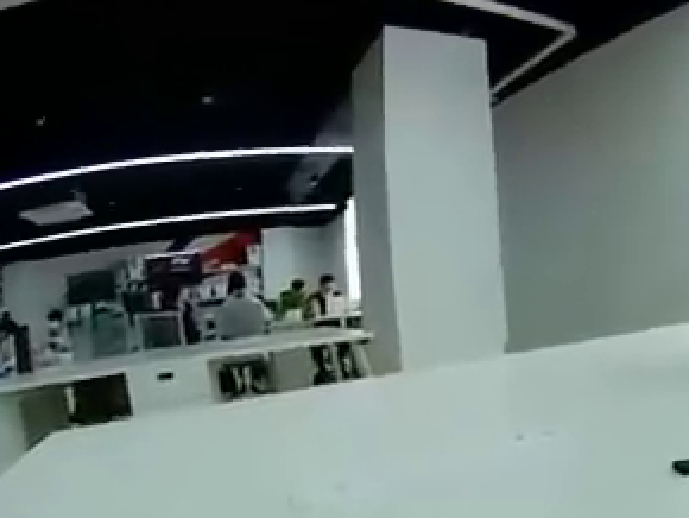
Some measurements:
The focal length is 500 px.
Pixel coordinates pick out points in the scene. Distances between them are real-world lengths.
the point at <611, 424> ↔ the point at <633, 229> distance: 2.6 m
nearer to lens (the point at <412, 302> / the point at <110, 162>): The point at <412, 302>
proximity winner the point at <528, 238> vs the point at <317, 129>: The point at <528, 238>
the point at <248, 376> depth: 4.0 m
